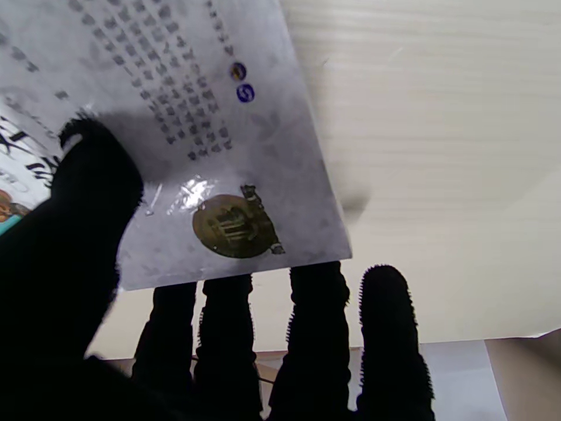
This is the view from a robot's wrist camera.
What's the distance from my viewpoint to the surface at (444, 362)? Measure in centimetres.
48.3cm
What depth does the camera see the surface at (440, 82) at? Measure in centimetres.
9.7cm
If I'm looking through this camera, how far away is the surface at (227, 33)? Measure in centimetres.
7.3cm
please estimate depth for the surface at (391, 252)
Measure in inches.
7.5in
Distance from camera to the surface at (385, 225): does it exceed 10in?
No
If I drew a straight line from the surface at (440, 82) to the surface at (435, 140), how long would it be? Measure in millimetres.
25mm
